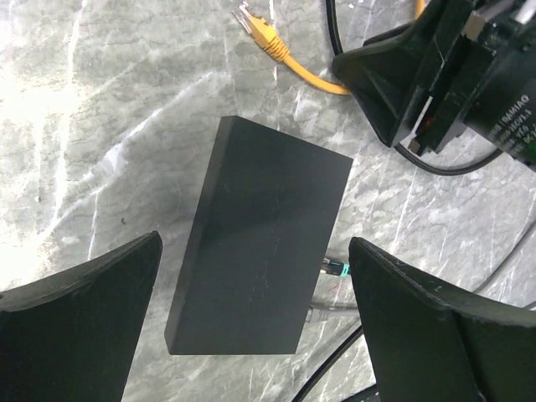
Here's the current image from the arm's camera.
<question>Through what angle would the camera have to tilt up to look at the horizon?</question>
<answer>62°.</answer>
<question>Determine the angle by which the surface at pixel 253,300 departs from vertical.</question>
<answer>90°.</answer>
